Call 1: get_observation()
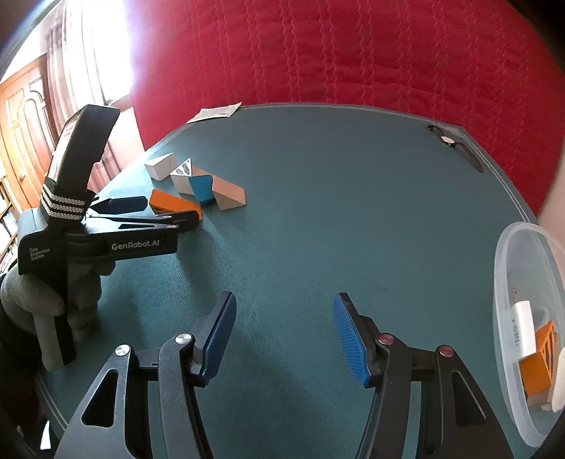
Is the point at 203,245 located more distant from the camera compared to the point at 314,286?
yes

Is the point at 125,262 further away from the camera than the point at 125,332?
yes

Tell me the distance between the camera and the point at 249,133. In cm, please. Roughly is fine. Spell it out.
thirty-eight centimetres

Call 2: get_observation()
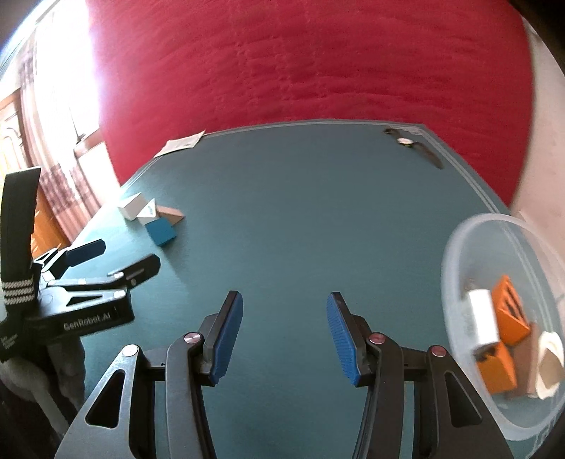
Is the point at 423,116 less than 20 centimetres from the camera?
no

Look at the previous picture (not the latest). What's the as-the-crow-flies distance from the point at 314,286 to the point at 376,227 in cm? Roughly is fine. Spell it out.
eight centimetres

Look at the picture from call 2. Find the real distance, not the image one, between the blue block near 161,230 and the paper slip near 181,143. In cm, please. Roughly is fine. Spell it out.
forty-four centimetres

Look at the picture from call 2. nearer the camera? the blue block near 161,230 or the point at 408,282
the point at 408,282

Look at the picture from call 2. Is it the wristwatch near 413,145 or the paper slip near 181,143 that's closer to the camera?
the wristwatch

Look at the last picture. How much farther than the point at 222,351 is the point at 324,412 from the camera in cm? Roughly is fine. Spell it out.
three centimetres

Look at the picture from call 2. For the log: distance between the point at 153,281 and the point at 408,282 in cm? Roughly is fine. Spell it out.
twenty-five centimetres

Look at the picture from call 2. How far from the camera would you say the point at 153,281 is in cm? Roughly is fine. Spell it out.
twenty centimetres

